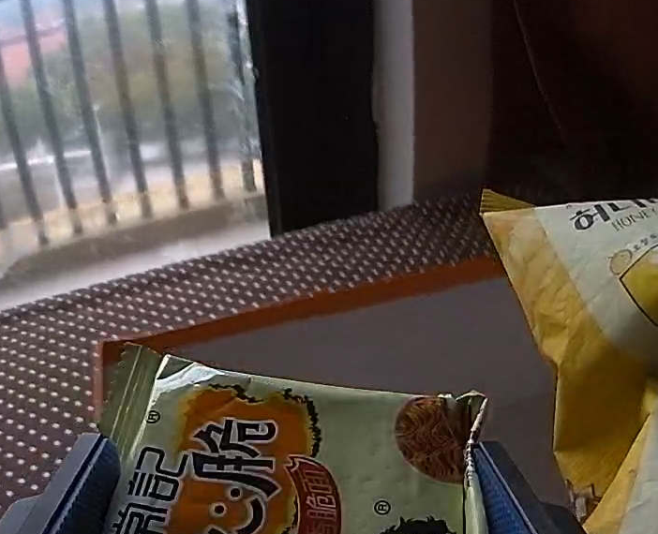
### At what distance from the camera does pixel column 103, row 319 appear? Use meters. No need to be exact.
I'd say 0.44 m.

### Tell me the distance between the camera and pixel column 401, row 17. Use meters. No need to be exact.
It's roughly 0.52 m from the lens.

### Verify: pixel column 121, row 431 has smaller depth from the camera than pixel column 119, row 135. Yes or no?
yes

### which of pixel column 167, row 529 and pixel column 30, row 487 does the camera see from farther away
Pixel column 30, row 487 is more distant.

### Pixel column 95, row 377 from pixel column 121, row 431, distance? Use meters. No need to be exact.
Approximately 0.30 m.

### So how far away from us is pixel column 95, row 377 in this picture? Use meters. No need to be exact.
The depth is 0.38 m.

